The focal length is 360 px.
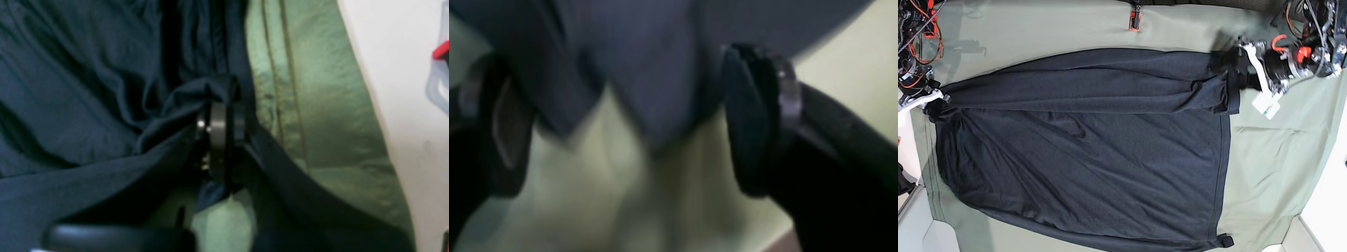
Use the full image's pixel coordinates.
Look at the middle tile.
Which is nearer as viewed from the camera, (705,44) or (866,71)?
(705,44)

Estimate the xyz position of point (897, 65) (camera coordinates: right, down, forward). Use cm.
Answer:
(11.6, -3.2, 19.6)

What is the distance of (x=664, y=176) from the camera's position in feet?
0.511

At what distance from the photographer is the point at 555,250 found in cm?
14.2

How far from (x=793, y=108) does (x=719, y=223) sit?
4.13 inches

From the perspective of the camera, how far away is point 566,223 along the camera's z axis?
14.2 centimetres

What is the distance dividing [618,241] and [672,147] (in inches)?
1.77

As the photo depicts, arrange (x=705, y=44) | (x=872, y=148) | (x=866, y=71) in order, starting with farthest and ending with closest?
1. (x=866, y=71)
2. (x=705, y=44)
3. (x=872, y=148)

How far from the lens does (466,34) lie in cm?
11.2

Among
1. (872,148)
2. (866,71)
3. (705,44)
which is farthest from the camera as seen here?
(866,71)

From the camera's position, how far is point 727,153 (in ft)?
0.543

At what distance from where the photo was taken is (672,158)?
0.510 feet

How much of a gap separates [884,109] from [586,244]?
16.2 cm

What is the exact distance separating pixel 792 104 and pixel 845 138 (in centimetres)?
1.2

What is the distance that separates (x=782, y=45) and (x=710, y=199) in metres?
0.073

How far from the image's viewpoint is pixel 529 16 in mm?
110

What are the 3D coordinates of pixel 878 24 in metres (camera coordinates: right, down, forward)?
(0.103, -0.052, 0.188)

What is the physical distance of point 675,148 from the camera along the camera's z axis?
0.155 metres

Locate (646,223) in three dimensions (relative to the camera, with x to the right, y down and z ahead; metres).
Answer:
(-0.012, 0.041, 0.155)

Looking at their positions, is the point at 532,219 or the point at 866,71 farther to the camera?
the point at 866,71

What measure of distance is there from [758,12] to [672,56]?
41 mm

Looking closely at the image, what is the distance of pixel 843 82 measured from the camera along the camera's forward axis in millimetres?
185

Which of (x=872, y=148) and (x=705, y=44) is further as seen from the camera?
(x=705, y=44)
